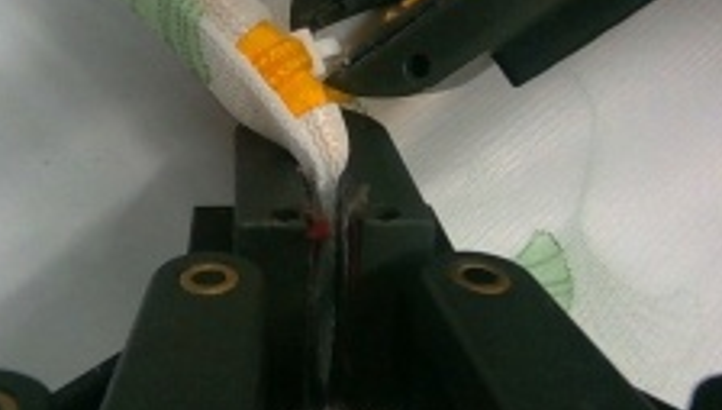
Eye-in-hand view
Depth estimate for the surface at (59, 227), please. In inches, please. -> about 4.1 in
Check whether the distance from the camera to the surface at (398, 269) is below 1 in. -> nope
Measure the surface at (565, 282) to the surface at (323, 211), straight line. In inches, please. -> about 3.0 in
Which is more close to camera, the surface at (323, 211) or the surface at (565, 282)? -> the surface at (323, 211)
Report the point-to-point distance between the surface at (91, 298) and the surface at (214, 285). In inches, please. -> about 1.6 in
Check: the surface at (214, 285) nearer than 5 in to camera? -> yep
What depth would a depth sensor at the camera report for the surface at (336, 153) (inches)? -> about 3.5 in
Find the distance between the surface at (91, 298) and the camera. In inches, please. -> about 4.0 in
